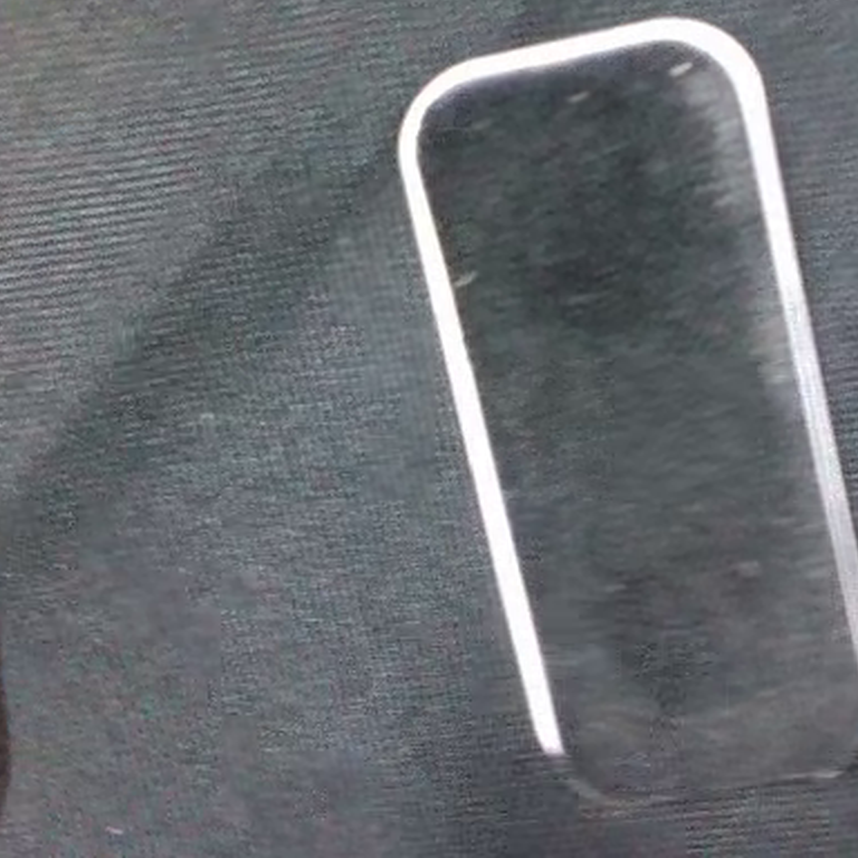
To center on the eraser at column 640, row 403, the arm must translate right.
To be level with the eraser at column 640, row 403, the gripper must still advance eleven centimetres.
